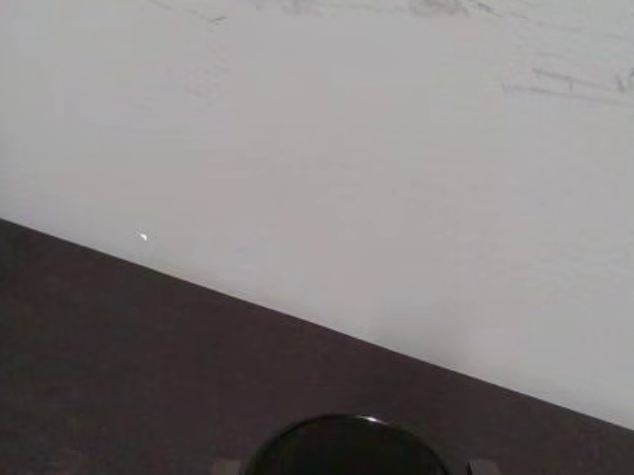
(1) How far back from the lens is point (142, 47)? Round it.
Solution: Point (142, 47) sits about 0.32 m away.
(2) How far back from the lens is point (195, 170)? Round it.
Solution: Point (195, 170) sits about 0.34 m away.
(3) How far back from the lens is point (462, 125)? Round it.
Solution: Point (462, 125) sits about 0.28 m away.
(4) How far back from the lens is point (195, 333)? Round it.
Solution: Point (195, 333) sits about 0.32 m away.
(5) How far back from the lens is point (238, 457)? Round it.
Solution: Point (238, 457) sits about 0.25 m away.
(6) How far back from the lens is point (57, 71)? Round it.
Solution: Point (57, 71) sits about 0.34 m away.
